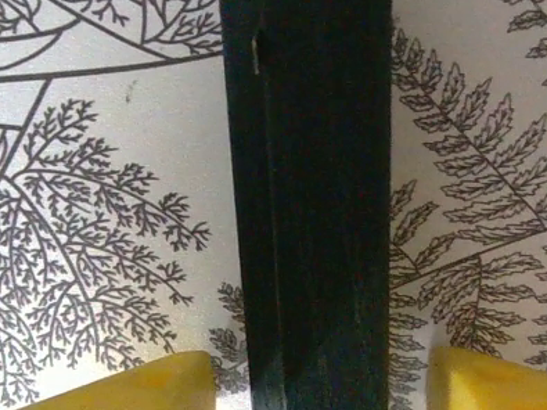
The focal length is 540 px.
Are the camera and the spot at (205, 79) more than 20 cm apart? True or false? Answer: False
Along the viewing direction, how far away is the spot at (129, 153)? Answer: About 8.4 cm
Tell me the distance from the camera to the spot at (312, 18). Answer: About 6.5 cm
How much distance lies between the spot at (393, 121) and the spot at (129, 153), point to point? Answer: About 4.0 cm
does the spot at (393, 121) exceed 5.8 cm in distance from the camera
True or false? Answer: True
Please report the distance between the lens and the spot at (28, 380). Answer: About 10.0 cm
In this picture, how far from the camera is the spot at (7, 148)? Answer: About 8.5 cm
